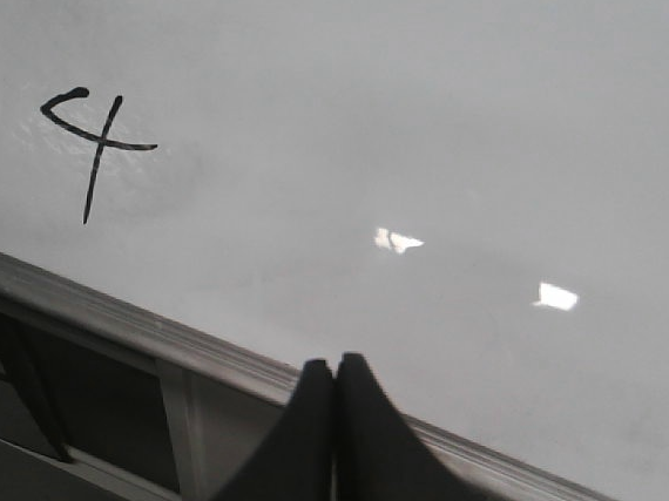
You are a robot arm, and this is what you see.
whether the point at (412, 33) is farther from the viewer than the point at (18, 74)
no
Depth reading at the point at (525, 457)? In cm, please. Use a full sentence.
The camera is separated from the point at (525, 457) by 26.1cm.
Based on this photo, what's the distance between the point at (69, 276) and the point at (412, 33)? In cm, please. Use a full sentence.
The segment joining the point at (69, 276) and the point at (412, 33) has a length of 20.6cm.
